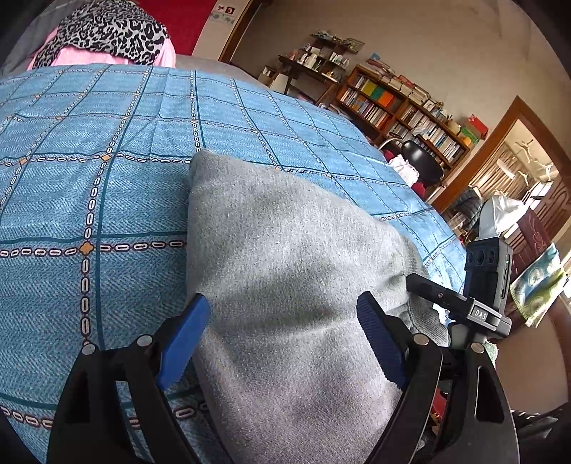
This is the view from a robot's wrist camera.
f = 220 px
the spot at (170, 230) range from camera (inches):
7
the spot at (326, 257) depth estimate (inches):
6
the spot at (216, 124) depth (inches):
14
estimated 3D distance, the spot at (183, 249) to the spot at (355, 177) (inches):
17
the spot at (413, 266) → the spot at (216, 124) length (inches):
15
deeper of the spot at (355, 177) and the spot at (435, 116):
spot at (435, 116)
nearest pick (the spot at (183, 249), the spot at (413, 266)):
spot at (183, 249)
